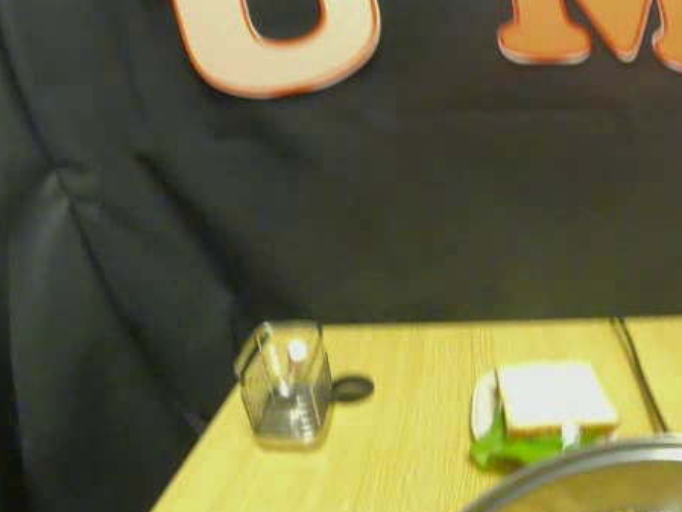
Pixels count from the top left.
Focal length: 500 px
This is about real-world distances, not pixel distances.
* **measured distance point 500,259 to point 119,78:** 517mm
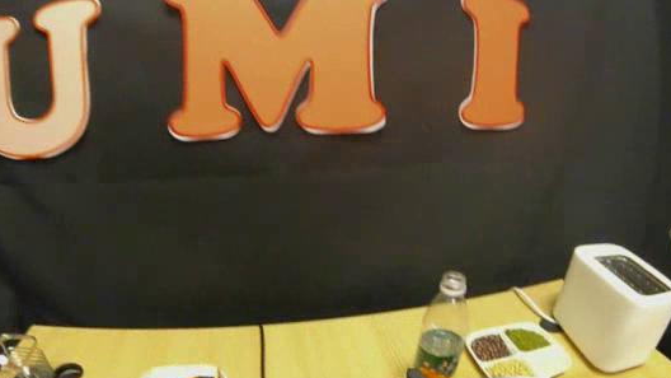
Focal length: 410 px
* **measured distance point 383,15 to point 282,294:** 520mm
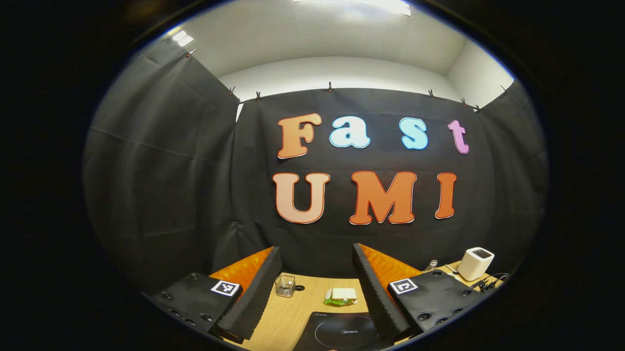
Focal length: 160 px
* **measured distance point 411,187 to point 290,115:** 754mm
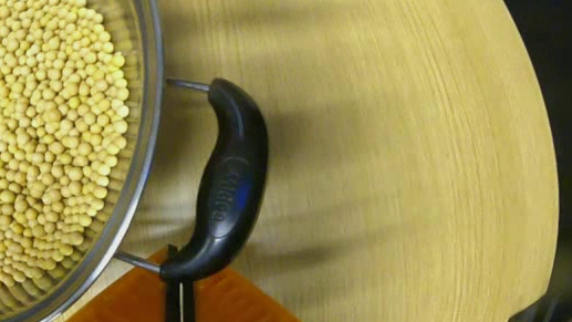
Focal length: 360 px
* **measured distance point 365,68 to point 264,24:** 66mm
